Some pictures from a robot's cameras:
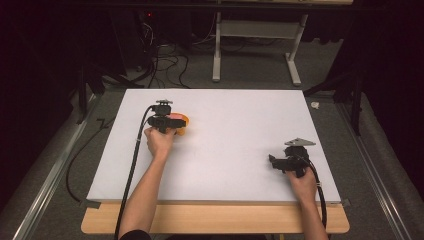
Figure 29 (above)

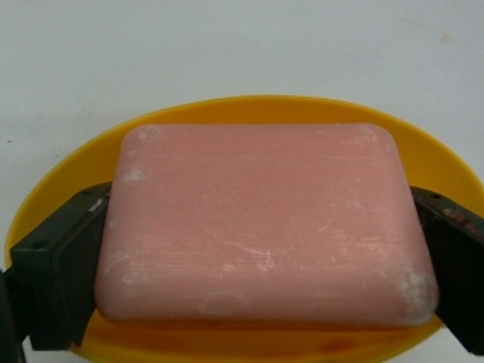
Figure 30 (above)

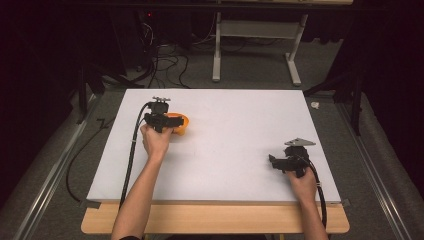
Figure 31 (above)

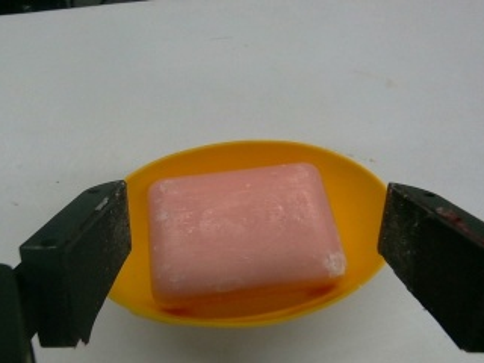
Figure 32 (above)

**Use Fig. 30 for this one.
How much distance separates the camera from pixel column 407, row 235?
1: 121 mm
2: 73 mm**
2

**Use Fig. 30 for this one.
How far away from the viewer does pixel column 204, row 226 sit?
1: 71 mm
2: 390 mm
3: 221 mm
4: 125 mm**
1

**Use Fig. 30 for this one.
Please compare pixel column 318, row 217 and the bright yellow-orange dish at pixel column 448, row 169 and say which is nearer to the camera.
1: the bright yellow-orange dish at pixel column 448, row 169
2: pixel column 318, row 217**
2

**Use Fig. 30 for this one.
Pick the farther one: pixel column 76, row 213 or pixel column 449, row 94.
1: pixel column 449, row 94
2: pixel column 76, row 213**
1

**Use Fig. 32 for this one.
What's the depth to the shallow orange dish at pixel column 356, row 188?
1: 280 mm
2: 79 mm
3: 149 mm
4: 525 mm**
3

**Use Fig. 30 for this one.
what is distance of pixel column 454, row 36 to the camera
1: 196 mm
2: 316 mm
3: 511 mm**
1

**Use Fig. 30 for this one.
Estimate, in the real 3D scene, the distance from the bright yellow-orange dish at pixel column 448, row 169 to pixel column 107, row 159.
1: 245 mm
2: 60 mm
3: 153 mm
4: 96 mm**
4

